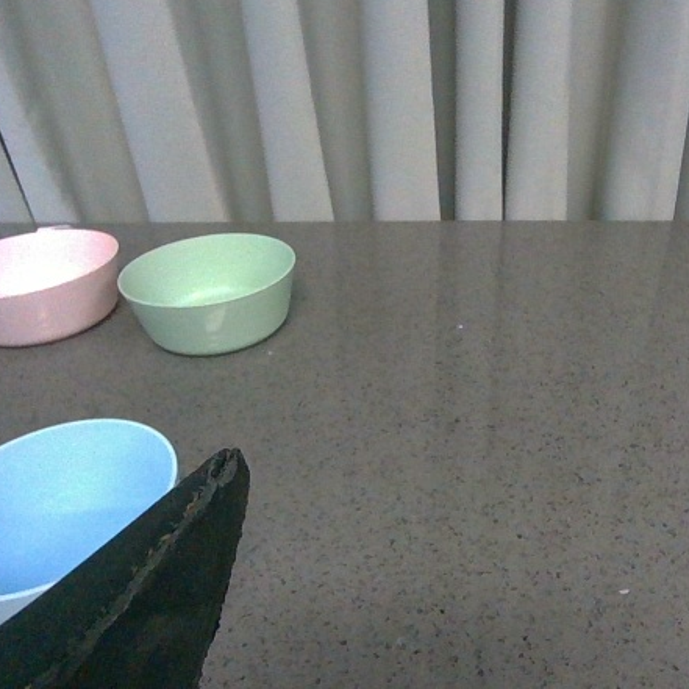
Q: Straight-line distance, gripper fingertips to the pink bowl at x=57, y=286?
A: Roughly 40.5 centimeters.
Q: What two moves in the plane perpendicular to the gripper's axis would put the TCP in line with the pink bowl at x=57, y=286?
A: 25.7 centimeters to the left, 11.6 centimeters down.
